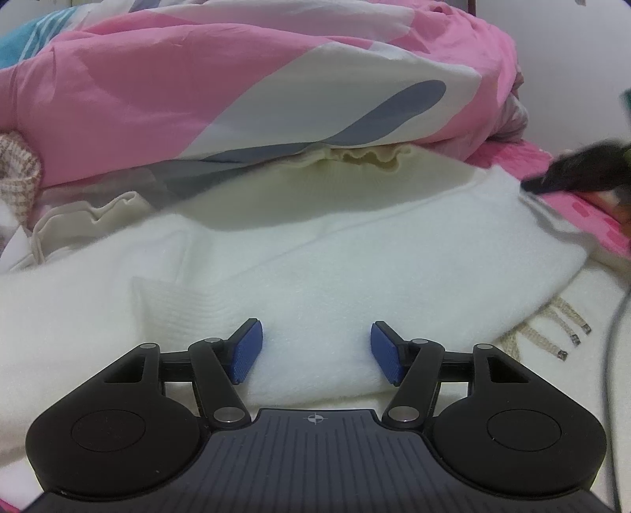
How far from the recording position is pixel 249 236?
23.0 cm

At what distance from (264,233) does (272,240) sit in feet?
0.043

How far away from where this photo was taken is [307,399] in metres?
0.119

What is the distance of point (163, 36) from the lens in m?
0.149

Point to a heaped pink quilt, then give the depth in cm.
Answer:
[165, 90], 17.1 cm

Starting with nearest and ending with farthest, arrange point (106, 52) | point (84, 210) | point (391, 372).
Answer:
1. point (391, 372)
2. point (106, 52)
3. point (84, 210)

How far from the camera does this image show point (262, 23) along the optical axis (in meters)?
0.198

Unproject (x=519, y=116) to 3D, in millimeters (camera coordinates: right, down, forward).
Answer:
(490, -353, 529)

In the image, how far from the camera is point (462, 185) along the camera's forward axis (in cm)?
30.6

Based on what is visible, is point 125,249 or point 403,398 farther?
point 125,249

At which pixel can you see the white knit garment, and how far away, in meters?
(355, 252), 0.201 meters

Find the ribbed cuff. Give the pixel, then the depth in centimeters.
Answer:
[189,304], 14.9 centimeters

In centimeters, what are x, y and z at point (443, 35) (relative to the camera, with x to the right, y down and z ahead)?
(18.7, -33.5, 31.2)

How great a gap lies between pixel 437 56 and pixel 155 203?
1.152 ft

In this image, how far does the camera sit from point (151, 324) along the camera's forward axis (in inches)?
4.95

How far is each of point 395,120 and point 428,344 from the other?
21.9 cm

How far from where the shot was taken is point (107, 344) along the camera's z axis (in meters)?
0.119

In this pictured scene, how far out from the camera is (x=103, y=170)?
0.195 m

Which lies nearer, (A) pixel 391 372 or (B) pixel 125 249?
(A) pixel 391 372

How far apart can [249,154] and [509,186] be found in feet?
0.980
